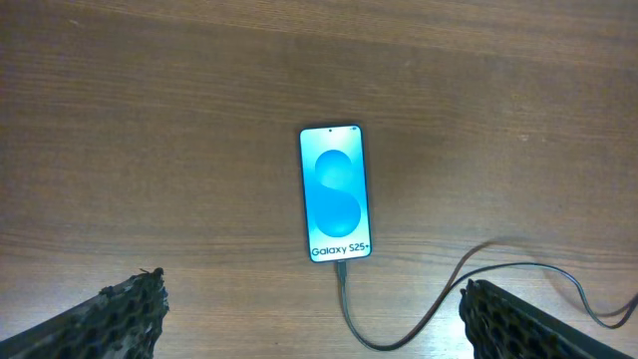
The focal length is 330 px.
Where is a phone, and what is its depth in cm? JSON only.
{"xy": [333, 161], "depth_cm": 38.1}
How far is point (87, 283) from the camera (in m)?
0.36
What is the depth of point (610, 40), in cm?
43.5
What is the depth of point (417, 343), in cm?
40.8
